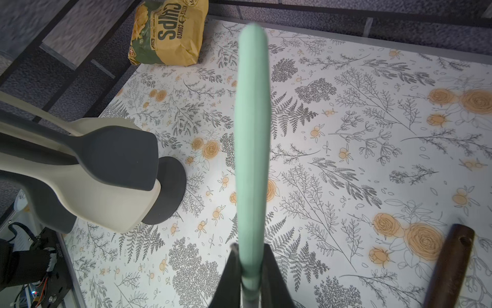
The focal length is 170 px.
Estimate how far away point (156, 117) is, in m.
0.47
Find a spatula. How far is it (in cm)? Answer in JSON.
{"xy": [116, 152], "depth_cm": 23.7}
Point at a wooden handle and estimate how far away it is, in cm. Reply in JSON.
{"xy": [450, 271], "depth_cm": 18.6}
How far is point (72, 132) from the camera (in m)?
0.23
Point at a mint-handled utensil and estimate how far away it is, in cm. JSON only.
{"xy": [253, 107], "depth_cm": 5.0}
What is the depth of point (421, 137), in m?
0.25
